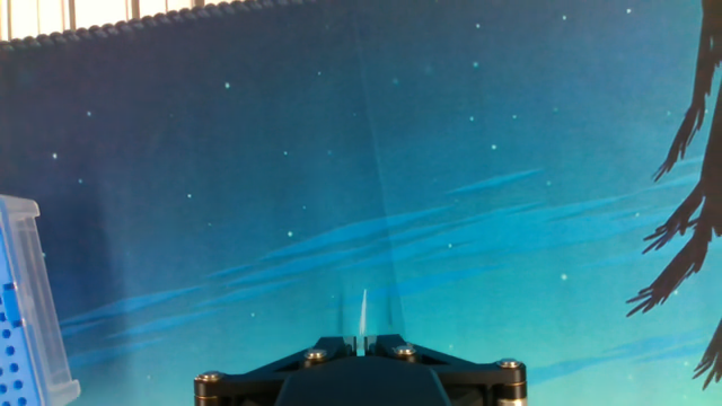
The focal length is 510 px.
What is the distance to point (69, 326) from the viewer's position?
0.990 ft

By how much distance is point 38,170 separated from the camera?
1.006 feet

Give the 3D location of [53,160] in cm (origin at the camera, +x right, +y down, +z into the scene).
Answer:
(-18.7, -3.0, 30.7)

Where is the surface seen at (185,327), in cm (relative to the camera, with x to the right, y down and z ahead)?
(-10.6, 6.9, 30.0)

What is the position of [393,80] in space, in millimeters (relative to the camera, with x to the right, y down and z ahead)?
(16, -77, 303)

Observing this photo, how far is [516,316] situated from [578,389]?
54 mm

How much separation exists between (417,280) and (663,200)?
150 mm

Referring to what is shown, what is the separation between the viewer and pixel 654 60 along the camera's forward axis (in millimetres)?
299

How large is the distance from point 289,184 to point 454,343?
0.134 metres

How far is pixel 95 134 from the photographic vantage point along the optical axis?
12.08 inches

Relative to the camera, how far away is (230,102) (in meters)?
0.305

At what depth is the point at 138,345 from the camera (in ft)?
0.985

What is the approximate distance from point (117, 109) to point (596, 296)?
0.302m

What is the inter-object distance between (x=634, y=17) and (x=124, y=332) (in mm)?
352

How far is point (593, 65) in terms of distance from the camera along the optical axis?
0.300 m

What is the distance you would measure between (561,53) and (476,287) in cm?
14.6

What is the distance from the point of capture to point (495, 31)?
30.3 cm

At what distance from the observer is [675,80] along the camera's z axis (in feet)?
0.979
